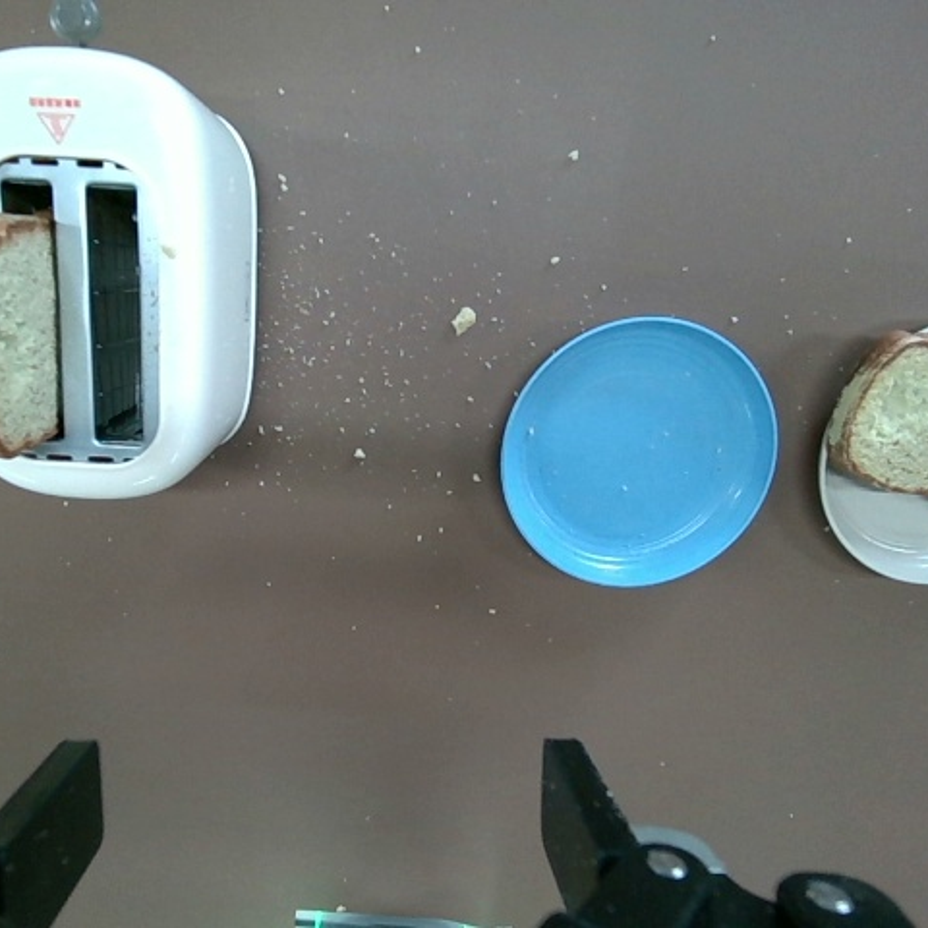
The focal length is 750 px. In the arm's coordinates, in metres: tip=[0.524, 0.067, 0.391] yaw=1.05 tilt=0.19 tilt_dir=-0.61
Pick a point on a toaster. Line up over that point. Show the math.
Toaster: at (202, 252)
Where the gripper would land: (366, 406)
Error right in the image ≈ -0.077 m
Error up in the image ≈ 0.109 m
Image right, in the arm's axes = (cos(yaw), sin(yaw)) = (cos(1.05), sin(1.05)) = (0.498, 0.867)
Image up, in the arm's axes = (-sin(yaw), cos(yaw)) = (-0.867, 0.498)
Move = error right × image right + error up × image up = -0.077 × (0.498, 0.867) + 0.109 × (-0.867, 0.498) = (-0.133, -0.012) m
New position = tip + move = (0.524, 0.067) + (-0.133, -0.012) = (0.391, 0.055) m
Length of the move = √((-0.133)² + (-0.012)²) = 0.134 m
Lined up to begin with (within 0.02 m)? 0.134 ≥ 0.02, so no
